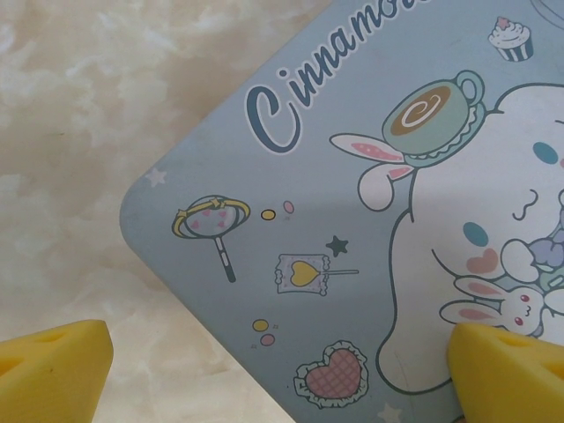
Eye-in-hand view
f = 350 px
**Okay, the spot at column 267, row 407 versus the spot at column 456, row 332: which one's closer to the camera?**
spot at column 456, row 332

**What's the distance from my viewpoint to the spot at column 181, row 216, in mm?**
100

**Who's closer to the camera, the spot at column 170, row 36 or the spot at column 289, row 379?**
spot at column 289, row 379

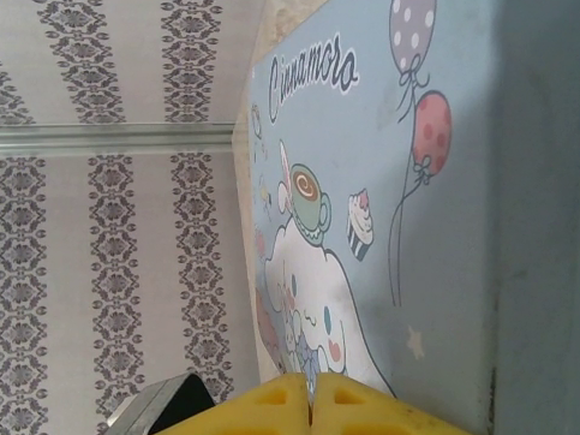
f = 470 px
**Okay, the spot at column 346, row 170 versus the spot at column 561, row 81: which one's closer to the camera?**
spot at column 561, row 81

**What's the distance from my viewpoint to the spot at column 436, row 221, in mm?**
76

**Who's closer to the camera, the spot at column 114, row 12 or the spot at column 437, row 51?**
spot at column 437, row 51

